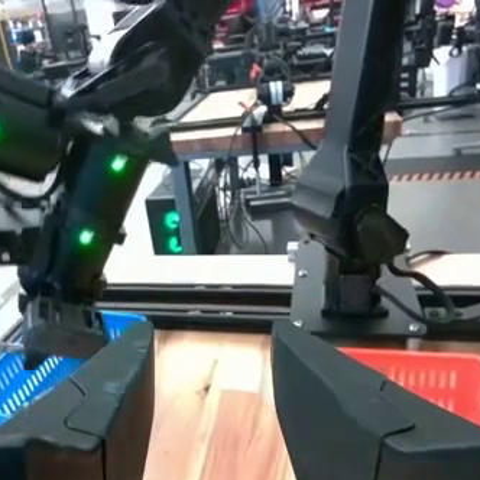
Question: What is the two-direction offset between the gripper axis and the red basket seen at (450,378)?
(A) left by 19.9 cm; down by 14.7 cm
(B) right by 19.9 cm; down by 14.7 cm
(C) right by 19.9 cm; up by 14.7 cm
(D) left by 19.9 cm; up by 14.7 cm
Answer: B

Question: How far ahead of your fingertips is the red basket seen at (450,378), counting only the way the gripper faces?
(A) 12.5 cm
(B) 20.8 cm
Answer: B

